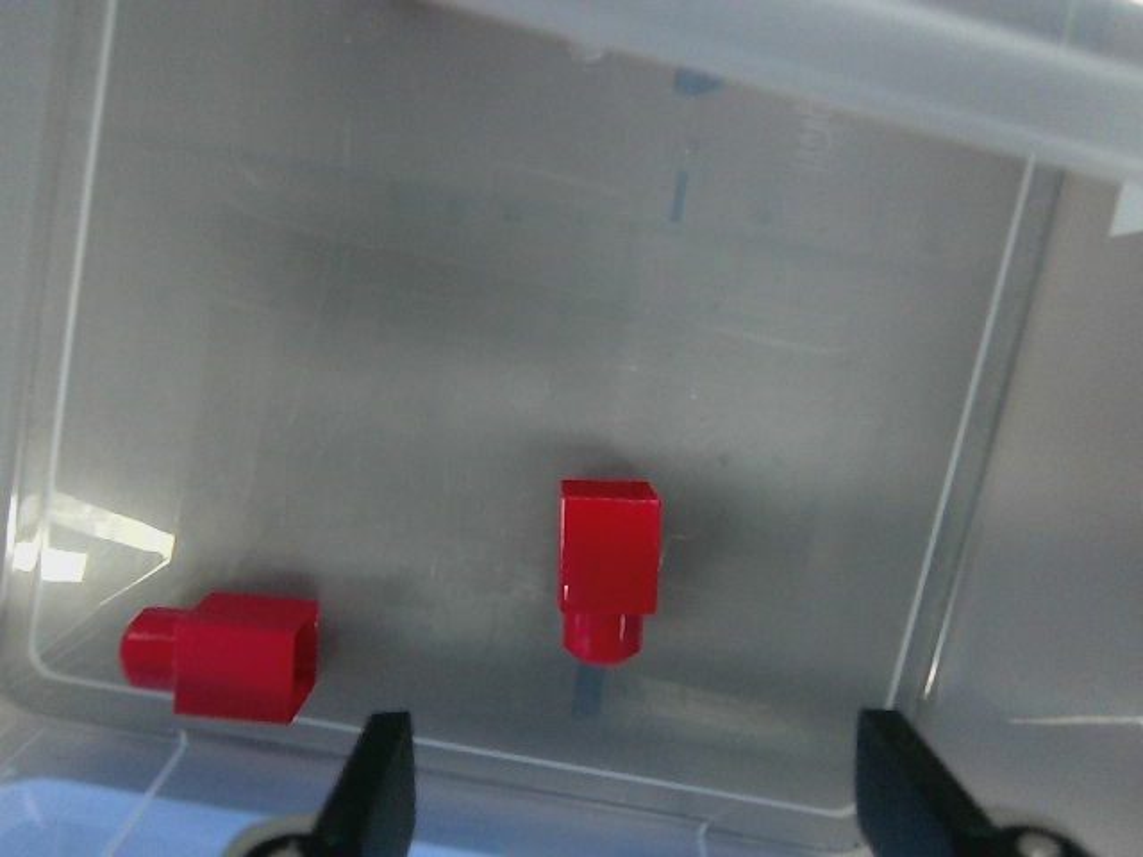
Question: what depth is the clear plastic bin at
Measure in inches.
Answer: 11.4

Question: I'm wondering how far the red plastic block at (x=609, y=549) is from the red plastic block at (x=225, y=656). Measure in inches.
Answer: 5.1

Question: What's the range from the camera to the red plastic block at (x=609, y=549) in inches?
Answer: 10.5

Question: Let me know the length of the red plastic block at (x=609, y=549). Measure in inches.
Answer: 2.4

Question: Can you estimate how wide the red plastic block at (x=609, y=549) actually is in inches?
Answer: 1.3

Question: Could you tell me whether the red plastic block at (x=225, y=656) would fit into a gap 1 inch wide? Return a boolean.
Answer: false

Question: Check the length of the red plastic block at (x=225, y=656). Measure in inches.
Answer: 2.4

